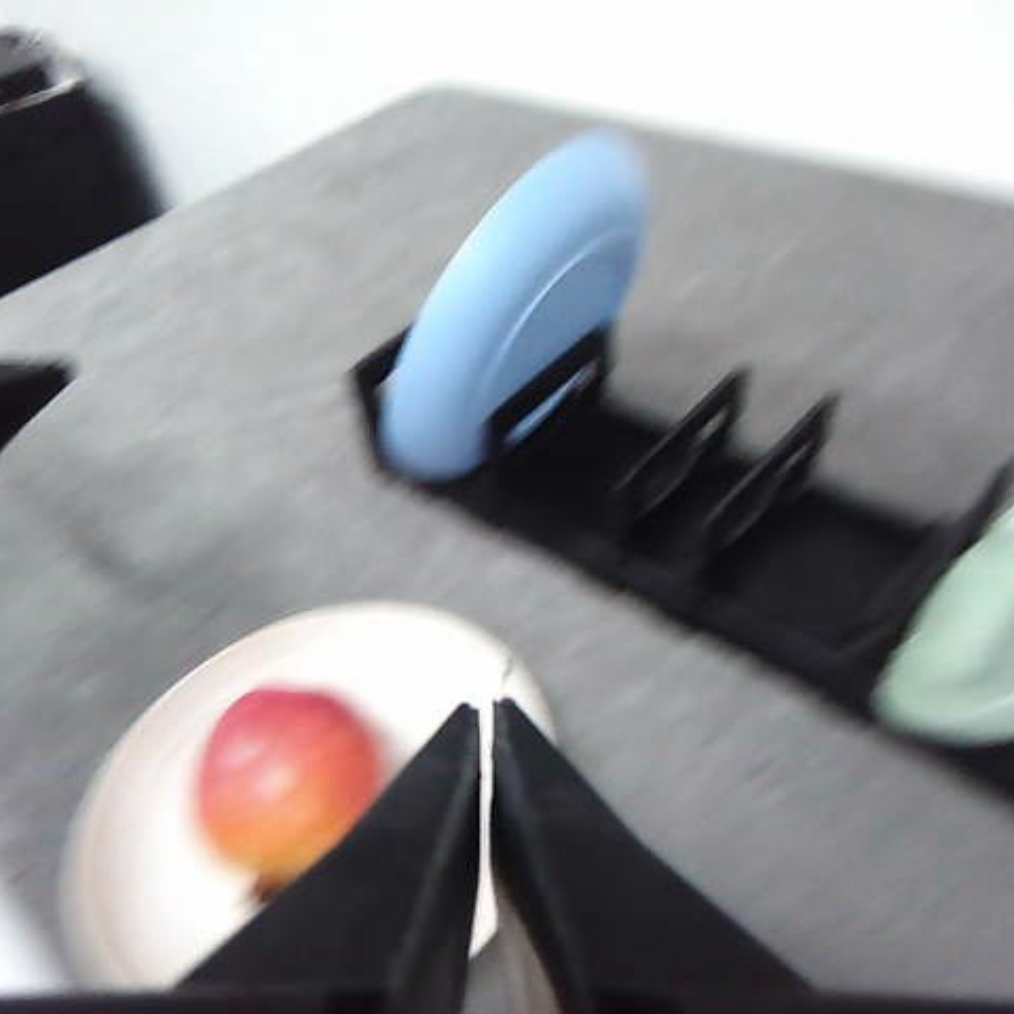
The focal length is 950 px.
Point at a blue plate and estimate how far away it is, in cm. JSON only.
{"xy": [541, 273], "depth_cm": 44.4}
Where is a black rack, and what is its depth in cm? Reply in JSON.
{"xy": [767, 558], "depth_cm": 49.2}
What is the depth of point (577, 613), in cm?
49.2
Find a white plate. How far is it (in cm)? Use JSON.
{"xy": [153, 898], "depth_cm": 39.9}
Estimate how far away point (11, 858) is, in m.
0.433
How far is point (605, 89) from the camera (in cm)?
94.4
